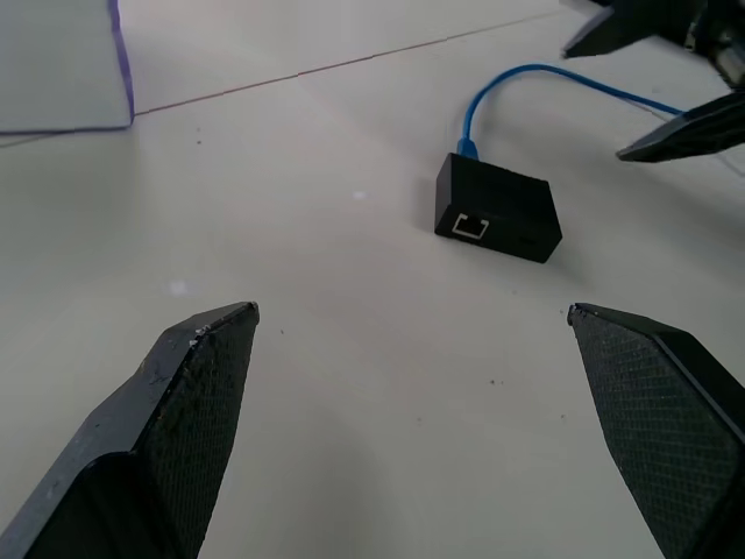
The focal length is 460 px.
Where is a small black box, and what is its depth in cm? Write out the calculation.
Position in the image: (495, 209)
Endpoints: (437, 191), (558, 225)
Span in pixels = sqrt((558 - 437)^2 + (225 - 191)^2) = 126 px
Physical span ≈ 5.7 cm
Depth = focal length * physical span / span in pixels = 460 * 5.7 / 126 = 20.8 cm
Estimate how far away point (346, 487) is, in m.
0.121
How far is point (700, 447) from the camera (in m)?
0.061
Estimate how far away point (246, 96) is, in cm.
24.4
